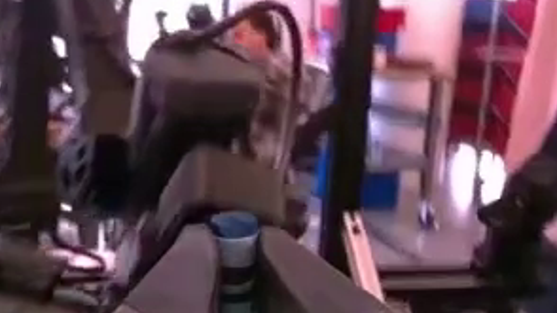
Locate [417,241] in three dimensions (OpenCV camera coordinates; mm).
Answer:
(715, 450, 3410)

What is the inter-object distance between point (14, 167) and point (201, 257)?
1.718 ft

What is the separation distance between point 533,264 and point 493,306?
0.238ft

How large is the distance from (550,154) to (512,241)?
11.1 centimetres

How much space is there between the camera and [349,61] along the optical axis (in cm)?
65.8

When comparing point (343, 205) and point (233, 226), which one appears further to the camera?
point (343, 205)

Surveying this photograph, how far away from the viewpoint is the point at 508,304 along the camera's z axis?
2.526 feet

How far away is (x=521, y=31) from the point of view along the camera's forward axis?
13.769 feet

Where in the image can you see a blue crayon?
[230, 226]

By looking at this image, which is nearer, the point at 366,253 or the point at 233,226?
the point at 233,226

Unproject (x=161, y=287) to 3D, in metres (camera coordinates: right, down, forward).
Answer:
(-0.015, 0.017, 0.079)

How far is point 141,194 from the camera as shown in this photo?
1.147ft

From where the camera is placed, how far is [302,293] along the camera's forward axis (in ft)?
0.27

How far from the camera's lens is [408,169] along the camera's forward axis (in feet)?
12.59

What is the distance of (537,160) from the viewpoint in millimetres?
760

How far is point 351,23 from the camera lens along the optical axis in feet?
2.14

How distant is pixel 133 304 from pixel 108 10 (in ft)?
1.35
